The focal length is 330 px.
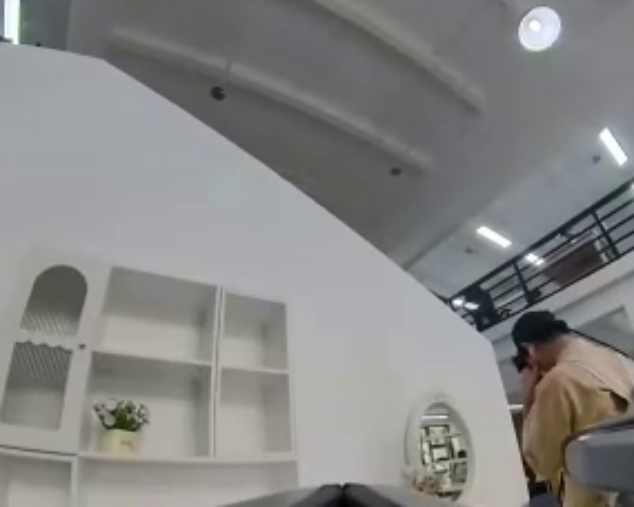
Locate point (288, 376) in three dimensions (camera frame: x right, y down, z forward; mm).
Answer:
(-113, 455, 1187)

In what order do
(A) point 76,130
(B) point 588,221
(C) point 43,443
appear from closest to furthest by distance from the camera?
(C) point 43,443 → (A) point 76,130 → (B) point 588,221

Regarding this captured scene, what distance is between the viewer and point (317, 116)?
5242mm

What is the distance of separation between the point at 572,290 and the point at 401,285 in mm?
3065

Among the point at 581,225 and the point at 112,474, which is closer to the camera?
the point at 112,474

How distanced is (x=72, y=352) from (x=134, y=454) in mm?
358

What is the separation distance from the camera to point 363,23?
426.6cm

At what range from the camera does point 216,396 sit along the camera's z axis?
1.01 meters

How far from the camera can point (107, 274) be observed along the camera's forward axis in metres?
1.07

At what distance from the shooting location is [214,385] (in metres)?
1.03

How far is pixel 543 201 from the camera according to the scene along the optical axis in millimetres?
5650

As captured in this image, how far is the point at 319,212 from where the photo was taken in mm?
2283

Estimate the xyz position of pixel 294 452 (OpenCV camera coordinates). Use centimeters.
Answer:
(-8.6, 67.2, 101.1)

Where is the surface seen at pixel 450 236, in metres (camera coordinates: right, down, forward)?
(2.509, -0.375, 6.132)

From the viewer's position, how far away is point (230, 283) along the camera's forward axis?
1.58m

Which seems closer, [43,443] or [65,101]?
[43,443]

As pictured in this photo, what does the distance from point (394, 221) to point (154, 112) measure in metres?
5.07

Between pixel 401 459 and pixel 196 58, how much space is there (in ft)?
17.48

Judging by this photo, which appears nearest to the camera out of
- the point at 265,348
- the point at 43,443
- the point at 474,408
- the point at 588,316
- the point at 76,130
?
the point at 43,443

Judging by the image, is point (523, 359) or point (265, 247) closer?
point (523, 359)

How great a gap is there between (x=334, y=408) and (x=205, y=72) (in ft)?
16.17

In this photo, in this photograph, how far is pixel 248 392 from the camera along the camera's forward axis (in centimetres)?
130.9

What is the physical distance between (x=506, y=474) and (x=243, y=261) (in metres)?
2.19
